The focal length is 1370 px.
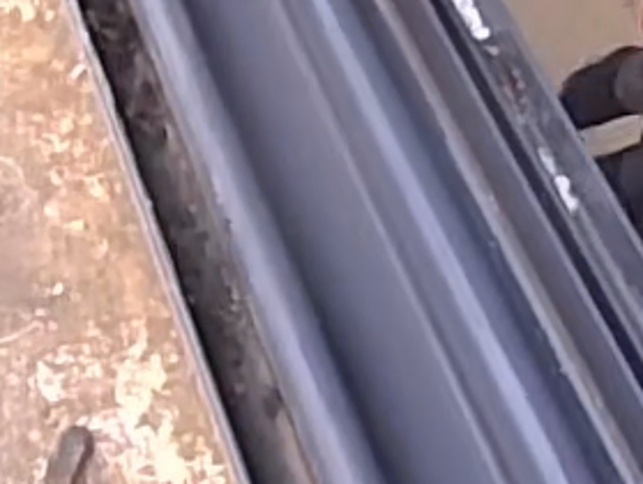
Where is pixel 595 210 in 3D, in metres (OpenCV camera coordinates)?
(0.049, -0.006, 0.245)

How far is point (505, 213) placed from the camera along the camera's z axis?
250mm

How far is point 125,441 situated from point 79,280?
0.04m

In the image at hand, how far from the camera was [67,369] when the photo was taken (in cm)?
25.9

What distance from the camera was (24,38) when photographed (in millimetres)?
304

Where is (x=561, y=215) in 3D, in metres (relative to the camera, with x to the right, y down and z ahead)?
(0.043, -0.005, 0.247)

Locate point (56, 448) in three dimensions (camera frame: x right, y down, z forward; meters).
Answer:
(-0.048, 0.038, 0.251)

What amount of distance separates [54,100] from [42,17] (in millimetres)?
24

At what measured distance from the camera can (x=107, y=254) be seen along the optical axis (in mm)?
273

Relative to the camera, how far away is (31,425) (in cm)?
25.4

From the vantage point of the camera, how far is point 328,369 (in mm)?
220

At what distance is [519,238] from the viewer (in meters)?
0.25

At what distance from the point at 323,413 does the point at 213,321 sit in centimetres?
3.9

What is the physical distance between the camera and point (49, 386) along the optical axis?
0.26 metres

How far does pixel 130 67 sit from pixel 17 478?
0.08m

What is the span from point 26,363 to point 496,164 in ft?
0.32

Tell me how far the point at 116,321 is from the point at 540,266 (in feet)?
0.27

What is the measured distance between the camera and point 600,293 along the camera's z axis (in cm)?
23.7
